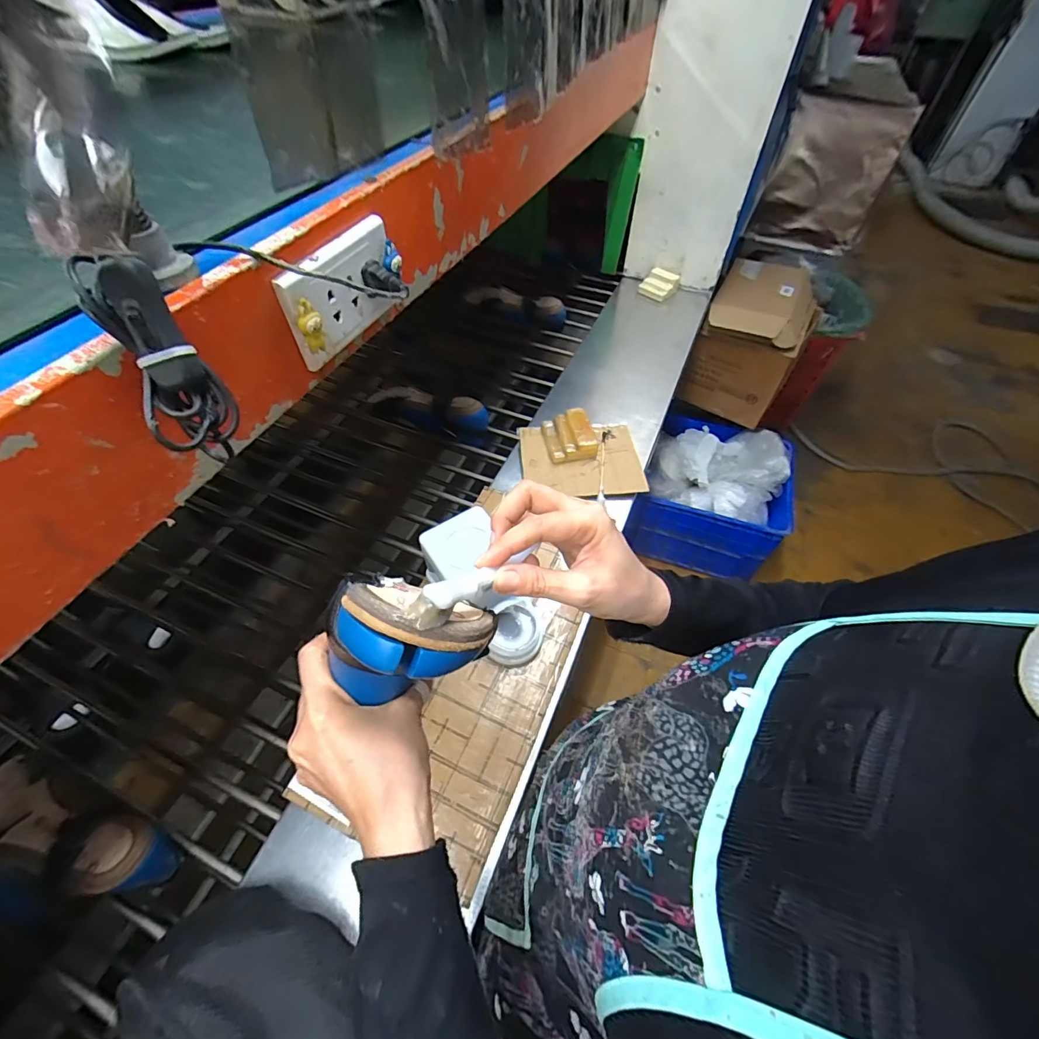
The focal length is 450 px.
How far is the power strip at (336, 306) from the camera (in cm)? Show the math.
Edge pixels: (280, 307), (386, 237)
Physical span ≈ 9.9 cm
Apparent span = √((386 - 280)² + (307 - 237)²) = 127 px
Depth = focal length · physical span / apparent span = 450 · 9.9 / 127 = 35.1 cm
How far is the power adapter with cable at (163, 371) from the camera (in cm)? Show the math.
Edge pixels: (87, 255), (223, 463)
Physical span ≈ 12.6 cm
Apparent span = √((223 - 87)² + (463 - 255)²) = 249 px
Depth = focal length · physical span / apparent span = 450 · 12.6 / 249 = 22.8 cm
